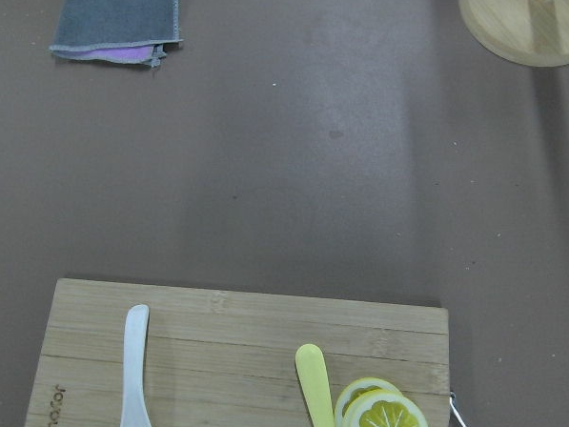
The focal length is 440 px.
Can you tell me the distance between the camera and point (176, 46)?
458 millimetres

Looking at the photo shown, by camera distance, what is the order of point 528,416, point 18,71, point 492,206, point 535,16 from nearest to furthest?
point 528,416
point 492,206
point 535,16
point 18,71

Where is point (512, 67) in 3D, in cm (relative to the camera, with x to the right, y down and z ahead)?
(22.2, -14.2, 42.4)

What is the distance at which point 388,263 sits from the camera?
0.381 metres

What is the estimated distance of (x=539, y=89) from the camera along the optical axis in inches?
16.36

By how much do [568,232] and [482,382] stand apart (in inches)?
5.90

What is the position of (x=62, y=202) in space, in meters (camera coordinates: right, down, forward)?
(-0.210, -0.010, 0.419)

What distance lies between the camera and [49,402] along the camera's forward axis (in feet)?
1.161

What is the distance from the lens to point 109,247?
40.4 centimetres

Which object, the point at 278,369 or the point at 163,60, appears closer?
the point at 278,369

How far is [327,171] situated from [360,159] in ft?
0.108

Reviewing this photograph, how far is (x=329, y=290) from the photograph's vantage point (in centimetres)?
37.8

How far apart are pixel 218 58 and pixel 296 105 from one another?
98 mm

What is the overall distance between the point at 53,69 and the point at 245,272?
299mm

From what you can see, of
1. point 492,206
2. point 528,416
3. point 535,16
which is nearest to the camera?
point 528,416

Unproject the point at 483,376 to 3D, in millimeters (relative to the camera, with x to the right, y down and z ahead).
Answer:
(159, 130, 351)

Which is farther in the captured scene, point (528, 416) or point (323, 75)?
point (323, 75)

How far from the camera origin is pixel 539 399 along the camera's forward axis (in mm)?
343

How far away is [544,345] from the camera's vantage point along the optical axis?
354mm

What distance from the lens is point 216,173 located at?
41.6 centimetres

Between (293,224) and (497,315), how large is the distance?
18.7cm

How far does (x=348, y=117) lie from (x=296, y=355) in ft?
0.732

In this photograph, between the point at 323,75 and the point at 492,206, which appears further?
the point at 323,75
